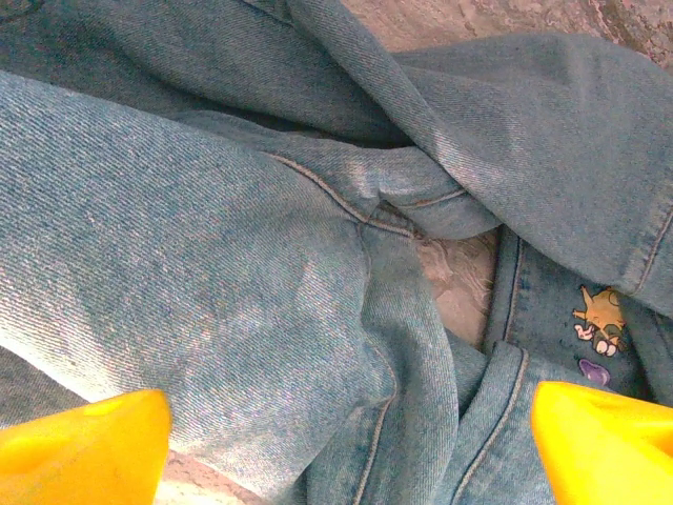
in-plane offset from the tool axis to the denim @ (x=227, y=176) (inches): left by 1.6 and up by 1.4
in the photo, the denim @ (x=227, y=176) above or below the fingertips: above
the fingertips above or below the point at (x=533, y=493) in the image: above
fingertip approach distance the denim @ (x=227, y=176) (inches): 2.5
